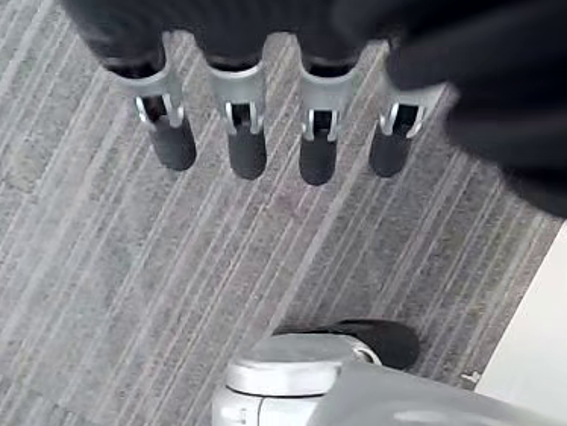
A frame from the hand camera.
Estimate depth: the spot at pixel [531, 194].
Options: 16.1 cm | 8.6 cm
8.6 cm
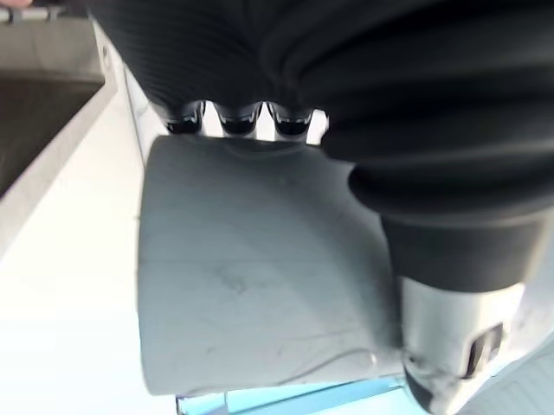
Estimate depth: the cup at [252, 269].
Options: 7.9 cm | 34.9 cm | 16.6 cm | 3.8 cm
7.9 cm
